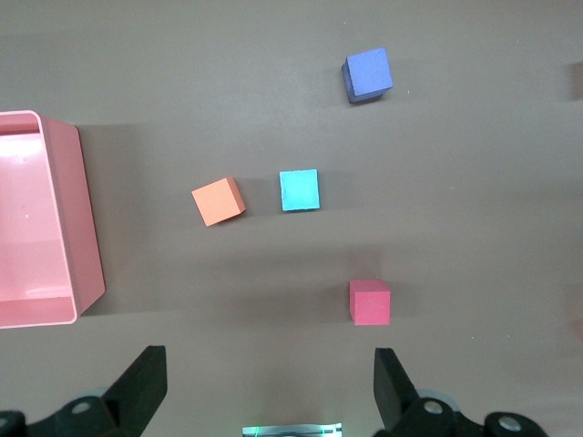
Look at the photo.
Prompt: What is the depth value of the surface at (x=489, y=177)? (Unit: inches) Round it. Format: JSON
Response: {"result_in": 24}

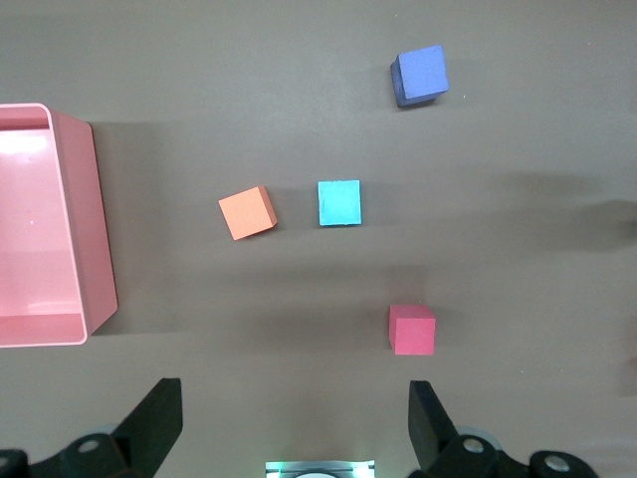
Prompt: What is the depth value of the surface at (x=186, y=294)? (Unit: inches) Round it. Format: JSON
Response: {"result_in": 25}

